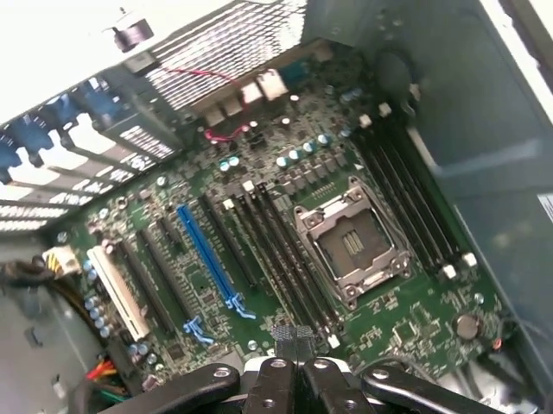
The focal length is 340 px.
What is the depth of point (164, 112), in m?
0.256
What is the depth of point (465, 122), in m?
0.232
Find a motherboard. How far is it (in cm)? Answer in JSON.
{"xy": [312, 220], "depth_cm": 29.6}
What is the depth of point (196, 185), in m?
0.301
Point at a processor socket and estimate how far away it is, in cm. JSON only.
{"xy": [356, 241], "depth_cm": 30.0}
